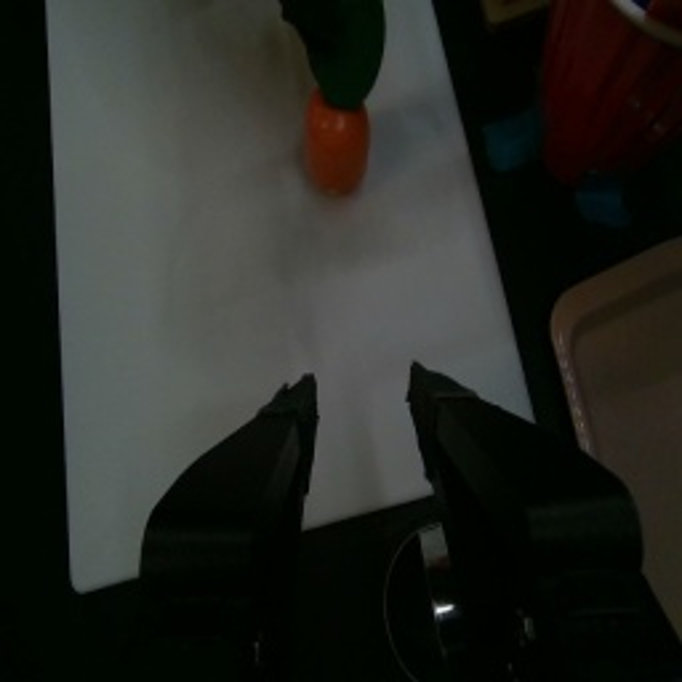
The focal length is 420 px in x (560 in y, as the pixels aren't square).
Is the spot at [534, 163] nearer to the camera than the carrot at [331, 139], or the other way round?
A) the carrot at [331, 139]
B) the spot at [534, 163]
A
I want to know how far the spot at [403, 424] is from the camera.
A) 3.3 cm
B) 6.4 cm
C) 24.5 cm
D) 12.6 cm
C
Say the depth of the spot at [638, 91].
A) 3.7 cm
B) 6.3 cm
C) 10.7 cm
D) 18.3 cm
D
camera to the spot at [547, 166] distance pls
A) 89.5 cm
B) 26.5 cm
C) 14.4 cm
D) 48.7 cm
B
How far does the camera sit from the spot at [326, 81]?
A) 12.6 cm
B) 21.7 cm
B
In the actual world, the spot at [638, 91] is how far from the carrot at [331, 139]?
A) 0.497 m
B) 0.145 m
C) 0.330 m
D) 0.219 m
B
